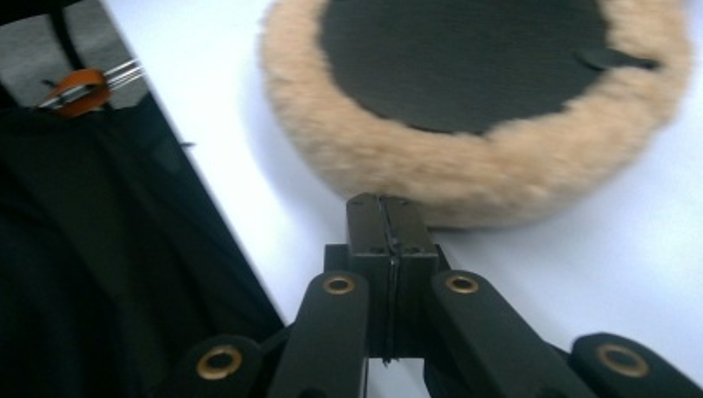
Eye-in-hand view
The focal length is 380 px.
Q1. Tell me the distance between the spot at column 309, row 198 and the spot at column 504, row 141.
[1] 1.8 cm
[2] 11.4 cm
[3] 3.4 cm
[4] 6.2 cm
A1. 4

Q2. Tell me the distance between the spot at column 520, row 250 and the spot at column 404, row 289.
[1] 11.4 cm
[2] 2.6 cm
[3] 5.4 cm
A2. 3

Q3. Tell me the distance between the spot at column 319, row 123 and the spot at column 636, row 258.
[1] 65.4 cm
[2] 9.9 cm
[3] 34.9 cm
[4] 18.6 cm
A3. 2

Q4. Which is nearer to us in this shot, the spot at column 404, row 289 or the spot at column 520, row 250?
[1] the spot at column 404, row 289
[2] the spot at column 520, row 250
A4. 1

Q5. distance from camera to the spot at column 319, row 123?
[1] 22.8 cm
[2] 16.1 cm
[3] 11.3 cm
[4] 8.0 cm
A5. 3

